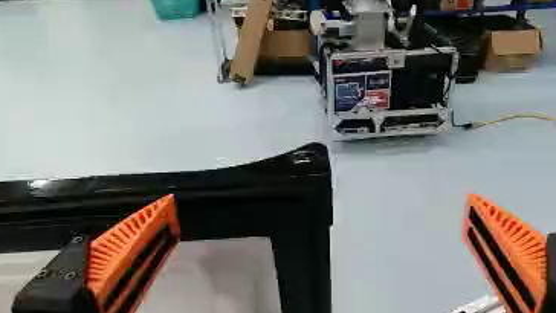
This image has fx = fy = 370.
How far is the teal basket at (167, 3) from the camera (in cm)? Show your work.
Physical size ≈ 47.8 cm
Endpoints: (151, 3), (197, 3)
Size in the image = 197 − 151 = 46 px
Distance from the camera = focal length × physical size / size in the image = 370 × 47.8 / 46 = 384.5 cm
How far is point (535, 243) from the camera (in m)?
0.137
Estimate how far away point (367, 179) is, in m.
1.494
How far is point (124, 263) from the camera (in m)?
0.133
